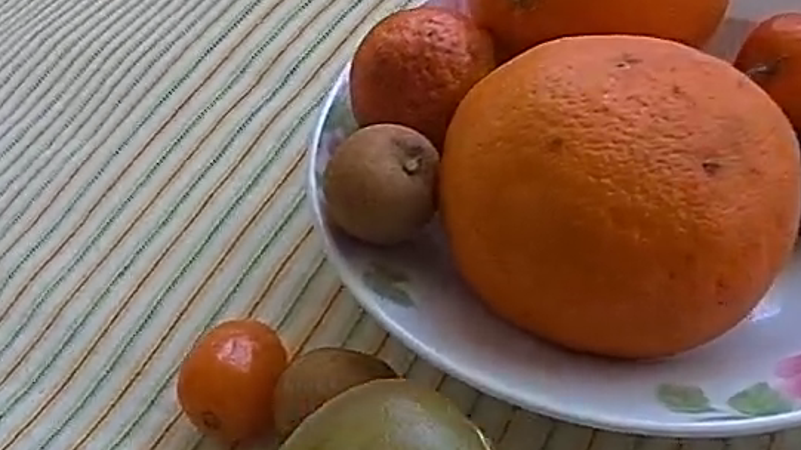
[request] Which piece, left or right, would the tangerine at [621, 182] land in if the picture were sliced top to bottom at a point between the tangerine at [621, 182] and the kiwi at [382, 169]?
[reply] right
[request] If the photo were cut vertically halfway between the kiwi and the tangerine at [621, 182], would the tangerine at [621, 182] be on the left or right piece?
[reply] right
